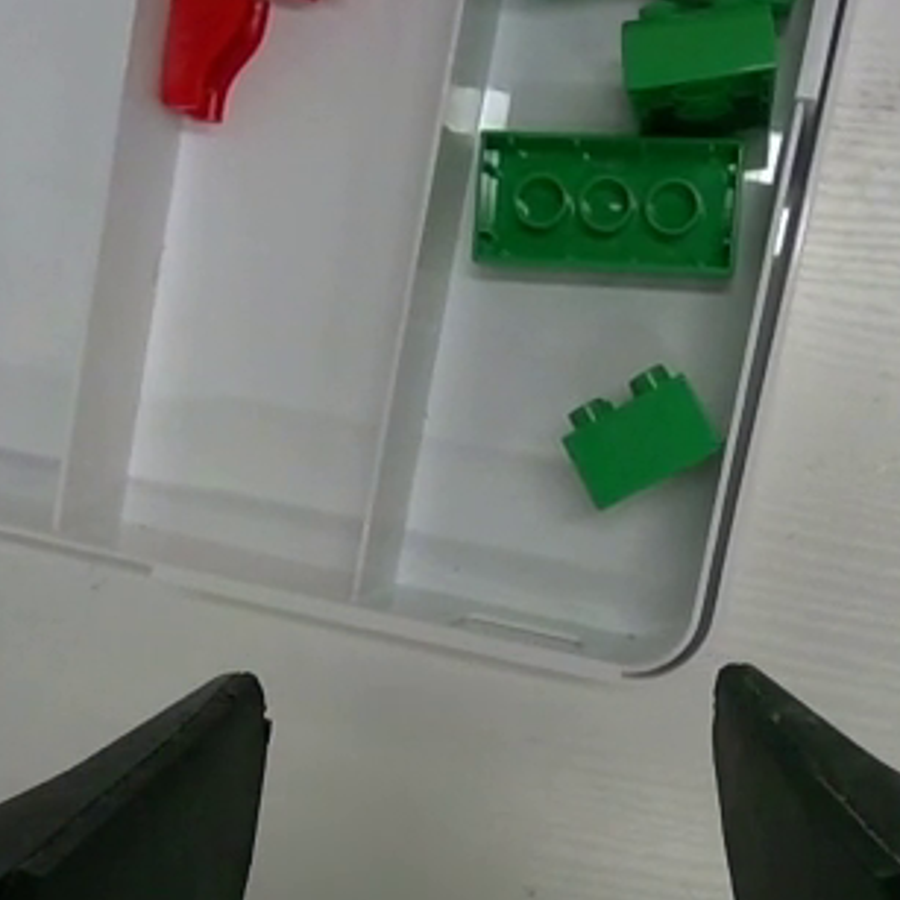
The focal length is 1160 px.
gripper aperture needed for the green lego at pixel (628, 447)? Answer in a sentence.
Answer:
The green lego at pixel (628, 447) measures 1.9 cm across.
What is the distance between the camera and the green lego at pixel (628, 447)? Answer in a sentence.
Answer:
The distance between the lens and the green lego at pixel (628, 447) is 26.3 cm.
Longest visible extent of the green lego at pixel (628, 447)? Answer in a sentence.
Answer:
The longest side of the green lego at pixel (628, 447) is approximately 3.1 cm.
